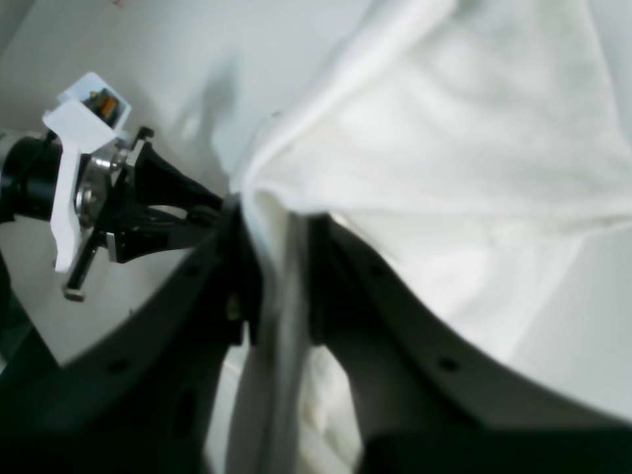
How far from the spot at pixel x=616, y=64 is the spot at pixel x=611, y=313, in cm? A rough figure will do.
16 cm.
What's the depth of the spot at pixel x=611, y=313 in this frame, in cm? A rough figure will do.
22 cm.
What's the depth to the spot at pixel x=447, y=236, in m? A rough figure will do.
0.23 m.
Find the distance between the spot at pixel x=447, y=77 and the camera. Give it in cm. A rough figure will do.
26 cm.
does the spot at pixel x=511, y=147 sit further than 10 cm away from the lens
Yes.
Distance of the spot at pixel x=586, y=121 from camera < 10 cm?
No.
